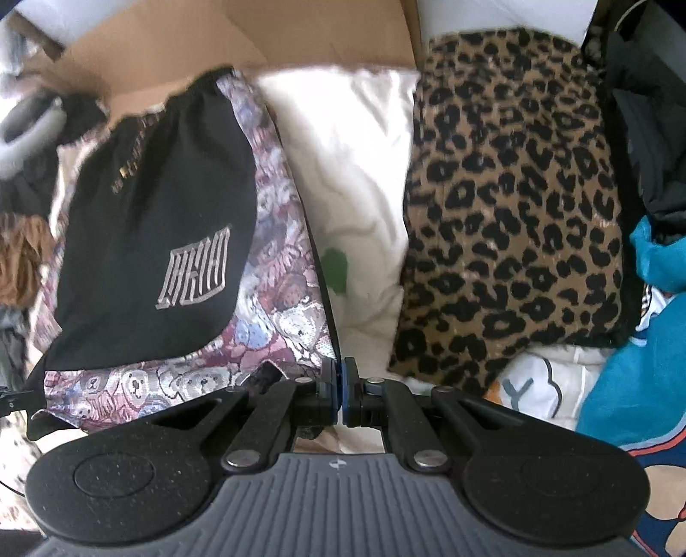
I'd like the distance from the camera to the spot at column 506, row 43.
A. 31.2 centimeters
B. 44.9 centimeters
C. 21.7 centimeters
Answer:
C.
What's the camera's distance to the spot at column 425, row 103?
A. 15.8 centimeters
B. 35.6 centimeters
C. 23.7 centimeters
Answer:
C.
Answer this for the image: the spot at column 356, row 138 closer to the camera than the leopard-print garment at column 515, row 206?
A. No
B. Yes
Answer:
A.
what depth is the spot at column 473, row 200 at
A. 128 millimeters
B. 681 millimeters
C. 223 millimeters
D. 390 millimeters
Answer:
C.
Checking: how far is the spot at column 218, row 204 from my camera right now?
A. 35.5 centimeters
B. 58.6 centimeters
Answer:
A.
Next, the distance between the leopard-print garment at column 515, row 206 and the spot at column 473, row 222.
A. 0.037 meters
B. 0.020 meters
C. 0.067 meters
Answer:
A.
